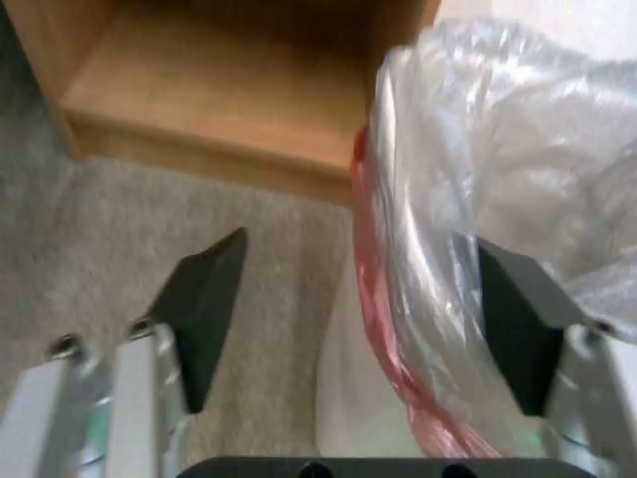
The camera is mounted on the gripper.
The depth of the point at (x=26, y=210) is 0.373 m.
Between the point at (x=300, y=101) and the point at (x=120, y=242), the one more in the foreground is the point at (x=120, y=242).
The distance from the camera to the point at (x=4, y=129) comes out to 0.408 m.
